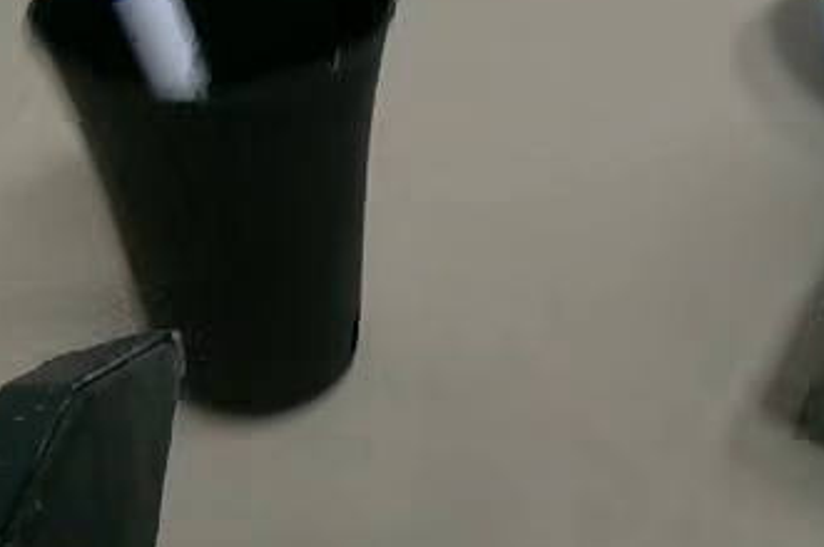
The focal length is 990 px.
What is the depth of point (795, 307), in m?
0.30
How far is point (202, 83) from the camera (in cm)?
25.1
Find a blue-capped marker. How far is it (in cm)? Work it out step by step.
Pixel: (148, 3)
Opposite edges: (127, 39), (187, 13)
Apparent size = √((187 - 127)² + (39 - 13)²) = 65 px
Actual size ≈ 1.6 cm
Distance = focal length × actual size / apparent size = 990 × 1.6 / 65 = 24.4 cm
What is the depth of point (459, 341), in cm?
28.7
